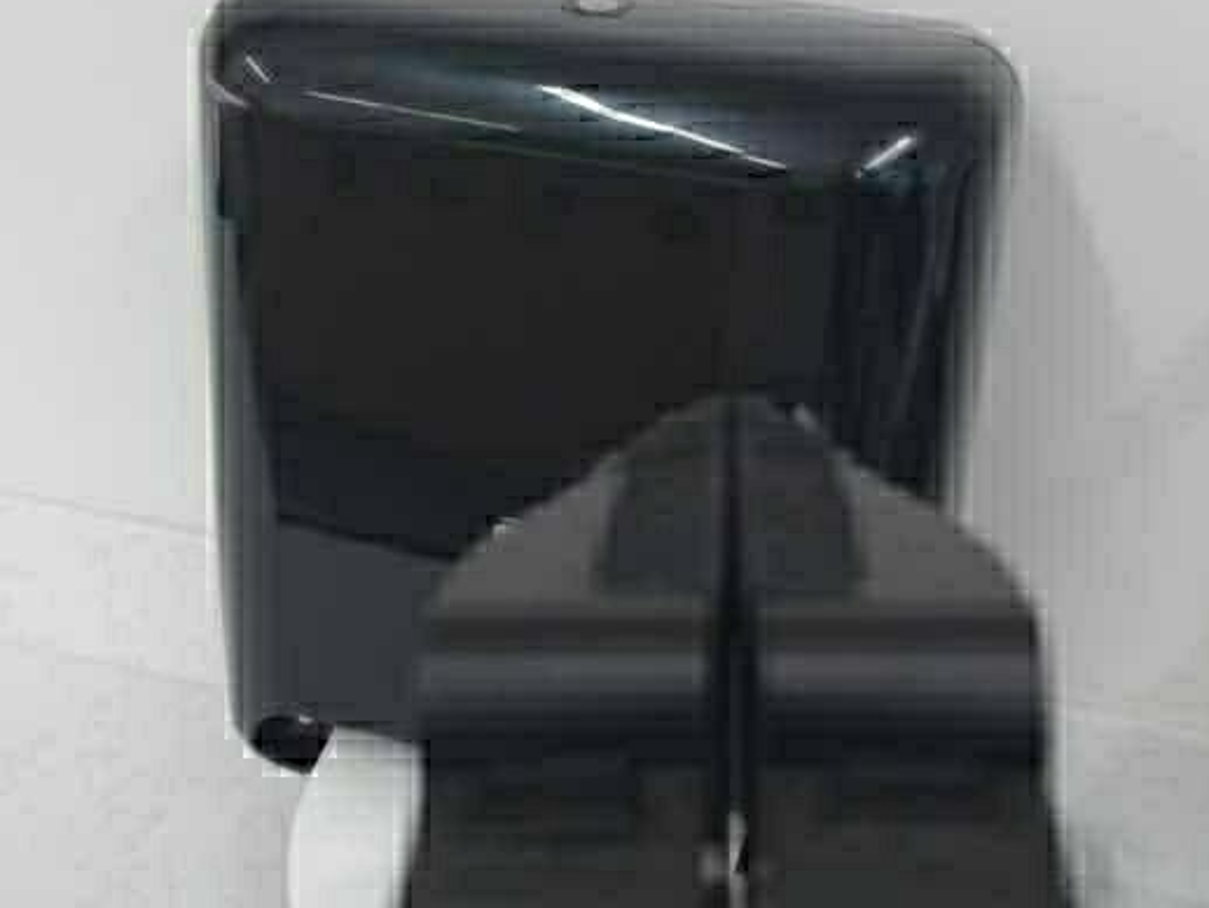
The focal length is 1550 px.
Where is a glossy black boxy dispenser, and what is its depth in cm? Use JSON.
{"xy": [599, 281], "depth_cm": 53.7}
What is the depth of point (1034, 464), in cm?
70.7
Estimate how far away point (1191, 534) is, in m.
0.70
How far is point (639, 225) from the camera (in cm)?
52.8
